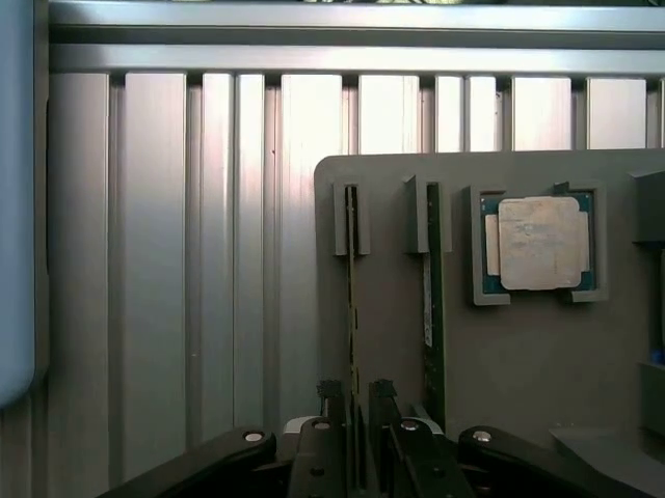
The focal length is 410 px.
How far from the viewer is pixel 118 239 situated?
0.684 feet

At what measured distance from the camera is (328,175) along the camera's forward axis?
204mm

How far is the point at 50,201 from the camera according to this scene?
0.678 ft

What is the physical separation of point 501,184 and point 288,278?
0.381 ft

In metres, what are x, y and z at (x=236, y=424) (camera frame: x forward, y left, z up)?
(0.208, 0.048, -0.087)

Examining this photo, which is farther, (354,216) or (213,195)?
(213,195)

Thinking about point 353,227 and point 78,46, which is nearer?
point 353,227

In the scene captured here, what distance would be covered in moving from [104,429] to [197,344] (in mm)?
64

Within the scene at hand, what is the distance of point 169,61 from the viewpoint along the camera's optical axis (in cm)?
20.9

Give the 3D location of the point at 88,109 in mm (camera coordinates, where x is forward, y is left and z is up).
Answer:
(208, 124, 74)

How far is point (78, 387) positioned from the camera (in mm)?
206

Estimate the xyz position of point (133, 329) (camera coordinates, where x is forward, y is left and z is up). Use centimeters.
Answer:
(20.7, 10.1, -3.8)

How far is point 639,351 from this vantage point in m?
0.204

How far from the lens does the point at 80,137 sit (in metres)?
0.207

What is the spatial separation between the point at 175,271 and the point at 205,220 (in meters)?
0.030

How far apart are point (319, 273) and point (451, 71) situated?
0.411 feet

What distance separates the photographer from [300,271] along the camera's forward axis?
208 millimetres

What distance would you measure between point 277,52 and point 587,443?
0.816 feet

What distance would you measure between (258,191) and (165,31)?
0.096m

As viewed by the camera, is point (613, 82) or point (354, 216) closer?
point (354, 216)

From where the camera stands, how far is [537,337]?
0.666 feet
